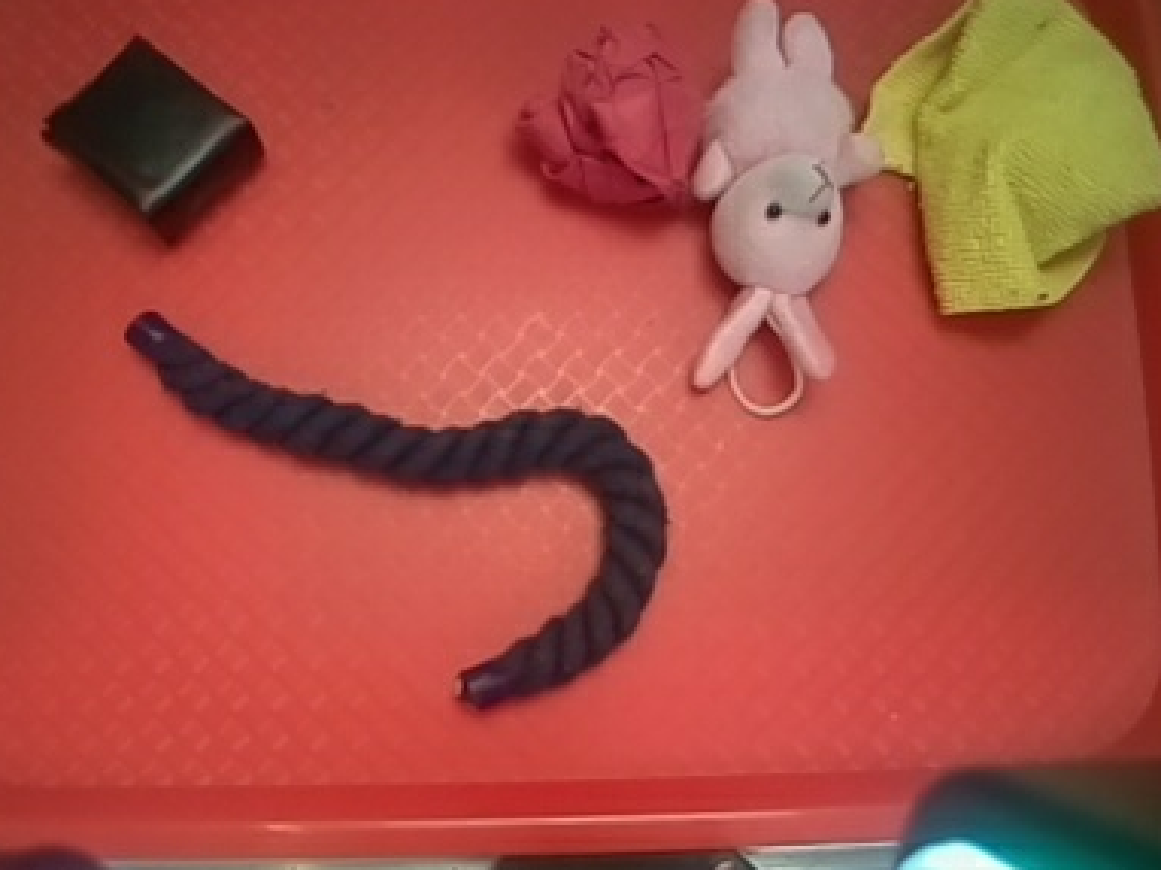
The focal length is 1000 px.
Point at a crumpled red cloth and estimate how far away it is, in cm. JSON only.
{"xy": [613, 116], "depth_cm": 27.0}
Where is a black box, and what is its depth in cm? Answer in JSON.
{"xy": [153, 134], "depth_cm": 28.3}
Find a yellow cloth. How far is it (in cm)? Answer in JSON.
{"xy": [1017, 134], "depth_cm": 27.6}
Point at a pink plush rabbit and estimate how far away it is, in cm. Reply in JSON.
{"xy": [780, 186], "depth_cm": 27.3}
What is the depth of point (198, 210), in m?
0.294
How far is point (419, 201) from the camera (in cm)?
30.3
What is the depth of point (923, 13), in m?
0.310
